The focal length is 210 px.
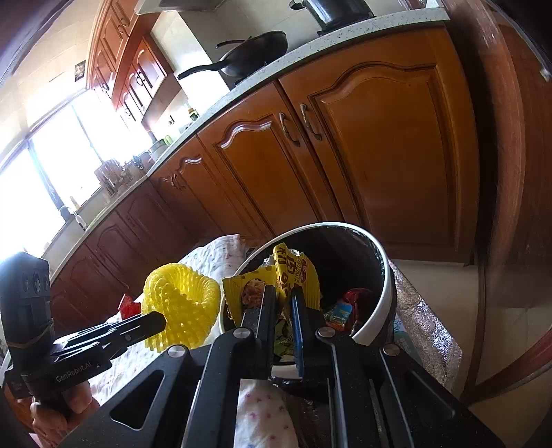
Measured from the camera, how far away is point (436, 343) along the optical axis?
299mm

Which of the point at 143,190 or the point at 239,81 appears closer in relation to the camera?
the point at 239,81

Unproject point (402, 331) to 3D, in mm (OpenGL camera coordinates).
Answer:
(229, -177, -322)

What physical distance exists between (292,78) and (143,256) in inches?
60.34

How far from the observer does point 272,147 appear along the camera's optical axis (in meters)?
0.636

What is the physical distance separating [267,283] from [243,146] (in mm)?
672

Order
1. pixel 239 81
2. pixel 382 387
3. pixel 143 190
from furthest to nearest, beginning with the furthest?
pixel 143 190
pixel 239 81
pixel 382 387

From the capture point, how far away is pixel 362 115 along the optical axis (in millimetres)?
423

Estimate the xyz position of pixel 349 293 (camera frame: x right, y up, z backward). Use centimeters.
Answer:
(9.3, -7.6, -26.9)

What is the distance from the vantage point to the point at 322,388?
6.74 inches

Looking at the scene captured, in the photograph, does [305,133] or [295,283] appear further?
[305,133]

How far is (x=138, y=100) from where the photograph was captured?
1150 mm

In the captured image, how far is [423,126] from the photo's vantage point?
355 millimetres

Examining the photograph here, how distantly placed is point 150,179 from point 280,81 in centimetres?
133.5

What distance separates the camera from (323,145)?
0.543 m

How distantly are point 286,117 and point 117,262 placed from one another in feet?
4.910

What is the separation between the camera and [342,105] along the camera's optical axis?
0.431 metres

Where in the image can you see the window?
(52, 172)
